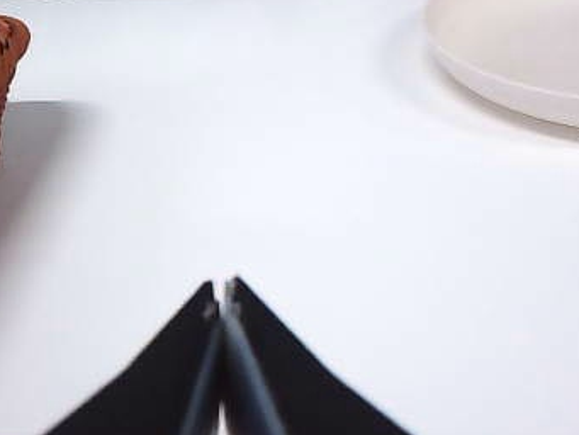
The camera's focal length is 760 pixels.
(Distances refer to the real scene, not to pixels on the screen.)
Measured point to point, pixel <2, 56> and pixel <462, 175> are 21.4 cm apart.
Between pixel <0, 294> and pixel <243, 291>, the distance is 20.9 cm.
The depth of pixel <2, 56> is 33.6 cm.
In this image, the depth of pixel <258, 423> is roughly 9.5 cm.
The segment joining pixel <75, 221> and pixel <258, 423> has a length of 26.1 cm.
